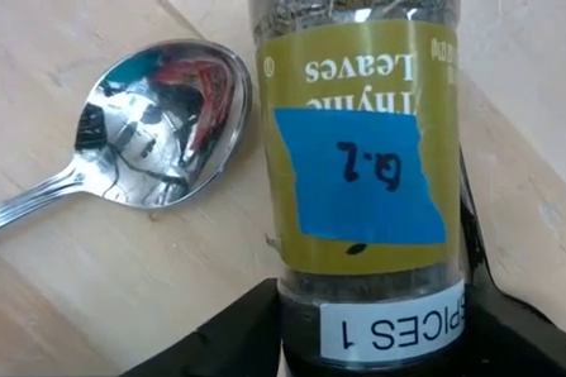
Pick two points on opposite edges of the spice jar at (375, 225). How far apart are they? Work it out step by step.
True span ~ 3.8 cm
Edges: (277, 227), (459, 225)
Span in the image = sqrt((459 - 277)**2 + (227 - 225)**2) = 182 px
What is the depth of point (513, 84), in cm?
11.3
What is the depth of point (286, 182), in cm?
8.0
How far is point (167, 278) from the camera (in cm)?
12.8
